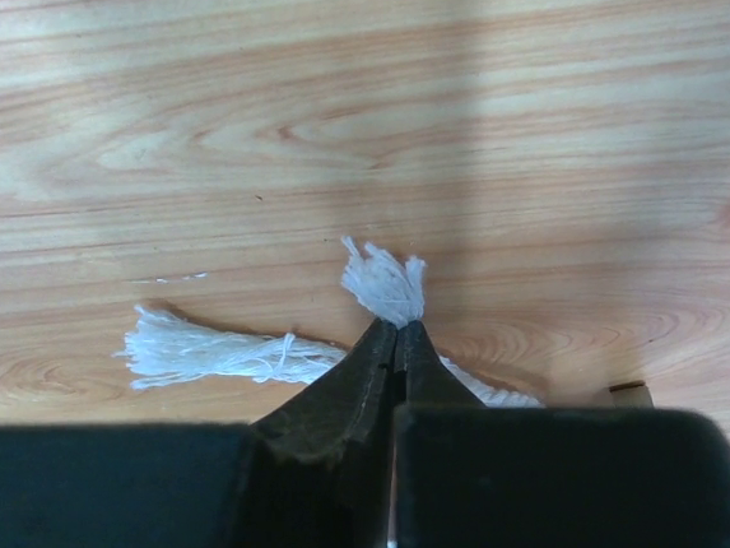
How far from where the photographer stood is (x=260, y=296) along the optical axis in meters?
0.139

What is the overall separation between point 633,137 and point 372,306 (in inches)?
2.88

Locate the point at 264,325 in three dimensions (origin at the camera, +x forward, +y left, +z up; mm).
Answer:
(150, 26, -14)

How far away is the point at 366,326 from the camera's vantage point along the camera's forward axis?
0.150 m

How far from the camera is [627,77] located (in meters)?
0.086

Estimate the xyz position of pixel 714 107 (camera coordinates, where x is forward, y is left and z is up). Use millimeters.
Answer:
(90, -62, 30)

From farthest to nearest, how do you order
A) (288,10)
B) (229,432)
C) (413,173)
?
(413,173) → (288,10) → (229,432)

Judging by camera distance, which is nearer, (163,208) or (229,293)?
(163,208)

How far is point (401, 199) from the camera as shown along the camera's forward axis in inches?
4.36

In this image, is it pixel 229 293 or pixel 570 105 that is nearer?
pixel 570 105

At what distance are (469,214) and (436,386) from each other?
3.9 cm

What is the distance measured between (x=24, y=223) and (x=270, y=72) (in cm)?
6.6

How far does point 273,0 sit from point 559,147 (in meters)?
0.056

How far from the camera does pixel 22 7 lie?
0.081m

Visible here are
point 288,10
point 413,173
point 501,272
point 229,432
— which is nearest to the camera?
point 229,432

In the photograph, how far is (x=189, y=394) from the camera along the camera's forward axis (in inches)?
7.31

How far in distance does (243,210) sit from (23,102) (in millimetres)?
40

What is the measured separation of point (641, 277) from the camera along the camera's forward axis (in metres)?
0.131

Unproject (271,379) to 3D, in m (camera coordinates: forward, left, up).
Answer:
(0.176, 0.029, -0.033)

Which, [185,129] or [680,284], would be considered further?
[680,284]

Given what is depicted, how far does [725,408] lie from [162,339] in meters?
0.200

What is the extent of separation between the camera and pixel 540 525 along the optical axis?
2.9 cm

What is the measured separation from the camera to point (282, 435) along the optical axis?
76 mm
